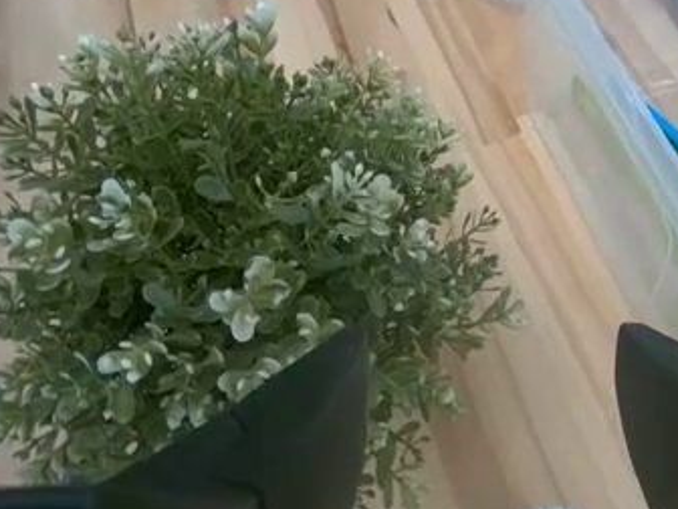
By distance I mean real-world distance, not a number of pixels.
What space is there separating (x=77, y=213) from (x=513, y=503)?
245 millimetres

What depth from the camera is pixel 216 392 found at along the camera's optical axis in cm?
18.8

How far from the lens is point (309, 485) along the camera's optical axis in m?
0.07

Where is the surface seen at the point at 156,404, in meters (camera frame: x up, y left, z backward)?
(-0.042, 0.051, -0.196)

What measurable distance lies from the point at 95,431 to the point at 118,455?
0.037 ft

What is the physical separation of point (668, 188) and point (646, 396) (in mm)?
158

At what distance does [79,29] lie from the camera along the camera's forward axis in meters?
0.52

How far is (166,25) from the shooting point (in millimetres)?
511

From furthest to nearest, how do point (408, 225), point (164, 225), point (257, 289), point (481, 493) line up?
point (481, 493)
point (408, 225)
point (164, 225)
point (257, 289)

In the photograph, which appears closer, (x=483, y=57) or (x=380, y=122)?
(x=380, y=122)

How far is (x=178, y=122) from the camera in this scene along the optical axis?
0.644 feet

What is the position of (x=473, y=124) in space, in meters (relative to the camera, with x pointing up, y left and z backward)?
(0.086, -0.089, -0.423)

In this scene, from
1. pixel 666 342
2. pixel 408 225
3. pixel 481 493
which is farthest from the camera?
pixel 481 493

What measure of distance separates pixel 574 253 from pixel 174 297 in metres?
0.27

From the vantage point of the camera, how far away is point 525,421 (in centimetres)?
33.6

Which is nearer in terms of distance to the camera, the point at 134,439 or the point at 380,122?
the point at 134,439

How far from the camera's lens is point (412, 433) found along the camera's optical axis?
23.6 cm

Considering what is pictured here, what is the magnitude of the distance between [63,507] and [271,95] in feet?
0.60

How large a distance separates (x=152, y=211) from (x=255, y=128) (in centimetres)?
4.9

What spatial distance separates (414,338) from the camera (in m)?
0.22

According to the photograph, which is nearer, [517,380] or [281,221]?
[281,221]

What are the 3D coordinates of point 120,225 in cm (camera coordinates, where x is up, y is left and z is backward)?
(0.8, 5.5, -17.6)

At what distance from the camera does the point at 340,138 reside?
0.23 m
